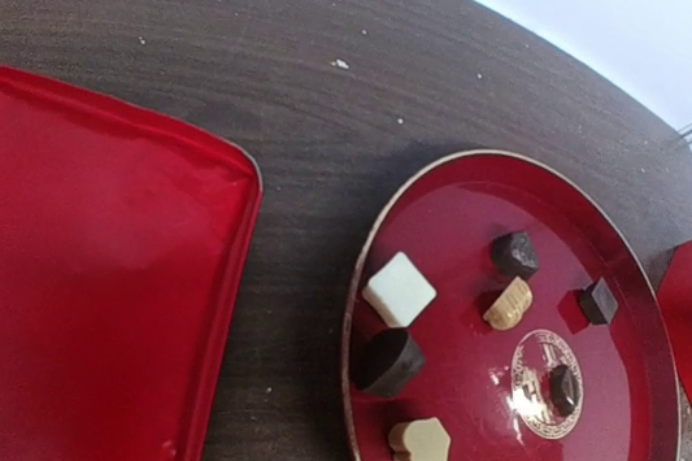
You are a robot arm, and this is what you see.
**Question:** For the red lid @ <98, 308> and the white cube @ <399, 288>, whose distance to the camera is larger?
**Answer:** I'd go with the white cube.

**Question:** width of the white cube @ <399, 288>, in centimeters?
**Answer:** Looks like 2.8 cm.

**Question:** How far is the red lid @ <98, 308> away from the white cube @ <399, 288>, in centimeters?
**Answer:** Around 13.2 cm.

